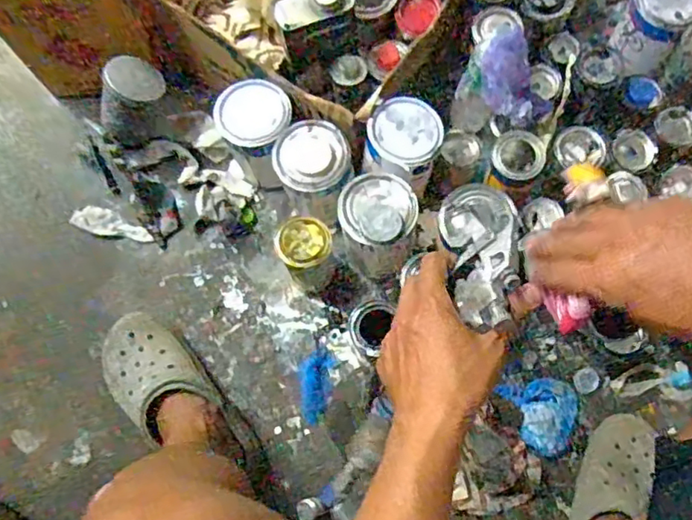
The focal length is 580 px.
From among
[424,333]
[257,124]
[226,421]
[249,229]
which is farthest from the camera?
[249,229]

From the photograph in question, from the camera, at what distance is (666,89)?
0.884 m

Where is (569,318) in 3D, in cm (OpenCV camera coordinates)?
(15.5, 4.1, 38.4)

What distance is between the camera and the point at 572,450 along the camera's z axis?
0.766 m

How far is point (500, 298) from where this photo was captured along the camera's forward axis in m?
0.425

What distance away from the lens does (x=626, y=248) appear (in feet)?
1.086

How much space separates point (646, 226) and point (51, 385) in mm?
838

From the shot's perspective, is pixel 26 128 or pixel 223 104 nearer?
pixel 223 104

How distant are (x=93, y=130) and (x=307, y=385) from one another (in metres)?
0.486

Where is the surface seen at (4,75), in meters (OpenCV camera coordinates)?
(-0.533, -0.282, 1.036)

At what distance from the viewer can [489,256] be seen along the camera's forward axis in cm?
45.3

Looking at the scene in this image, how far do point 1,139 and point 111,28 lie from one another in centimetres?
28.5

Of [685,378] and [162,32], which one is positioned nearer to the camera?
[685,378]

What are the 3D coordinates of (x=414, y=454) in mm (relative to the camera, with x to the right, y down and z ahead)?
(44, 125, 357)

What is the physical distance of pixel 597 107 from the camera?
88.1 cm

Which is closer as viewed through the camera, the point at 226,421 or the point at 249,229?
the point at 226,421

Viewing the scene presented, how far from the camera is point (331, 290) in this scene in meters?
0.887

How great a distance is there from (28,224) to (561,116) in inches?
33.92

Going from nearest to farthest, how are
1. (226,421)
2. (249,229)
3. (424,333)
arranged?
(424,333), (226,421), (249,229)

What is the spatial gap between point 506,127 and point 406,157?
186mm

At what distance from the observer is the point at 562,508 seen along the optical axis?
0.737 metres

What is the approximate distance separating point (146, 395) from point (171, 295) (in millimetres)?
179

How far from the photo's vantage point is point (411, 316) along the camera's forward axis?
0.446 meters
